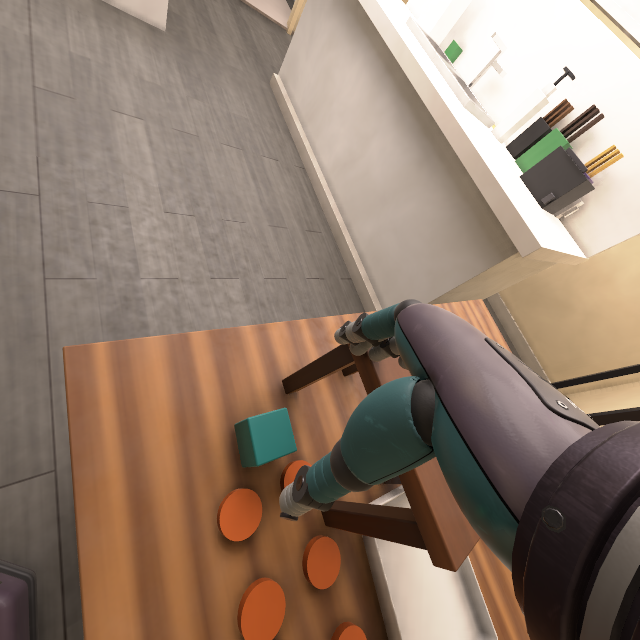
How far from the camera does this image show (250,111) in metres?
2.088

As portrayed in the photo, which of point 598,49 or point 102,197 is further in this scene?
point 598,49

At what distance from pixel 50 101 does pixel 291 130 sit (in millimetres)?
1520

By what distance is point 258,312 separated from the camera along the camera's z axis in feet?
4.467

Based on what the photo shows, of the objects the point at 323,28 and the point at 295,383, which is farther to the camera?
the point at 323,28

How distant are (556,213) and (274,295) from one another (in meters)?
1.742

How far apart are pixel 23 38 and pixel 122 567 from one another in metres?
2.262

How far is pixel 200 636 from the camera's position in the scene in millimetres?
225

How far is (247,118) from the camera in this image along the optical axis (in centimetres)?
202.6

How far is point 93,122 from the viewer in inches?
51.82

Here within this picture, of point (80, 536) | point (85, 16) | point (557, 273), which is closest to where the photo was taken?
point (80, 536)

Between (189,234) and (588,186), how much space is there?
204.4cm

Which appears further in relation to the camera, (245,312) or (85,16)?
(85,16)

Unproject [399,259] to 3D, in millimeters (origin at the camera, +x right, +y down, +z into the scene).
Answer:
(475, -361, 1638)

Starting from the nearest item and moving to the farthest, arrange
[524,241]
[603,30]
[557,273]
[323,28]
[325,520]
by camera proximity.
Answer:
[325,520] < [524,241] < [603,30] < [323,28] < [557,273]

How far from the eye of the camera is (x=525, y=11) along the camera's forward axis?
5.684ft

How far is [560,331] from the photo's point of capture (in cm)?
260.1

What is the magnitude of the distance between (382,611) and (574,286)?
10.500 ft

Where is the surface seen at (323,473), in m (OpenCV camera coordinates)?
(0.002, 0.069, 0.124)

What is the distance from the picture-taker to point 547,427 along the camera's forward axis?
0.066 metres

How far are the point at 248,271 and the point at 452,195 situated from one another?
43.28 inches

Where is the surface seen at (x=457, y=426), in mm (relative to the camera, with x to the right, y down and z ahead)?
(38, 29, 75)

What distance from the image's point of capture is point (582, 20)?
5.069ft
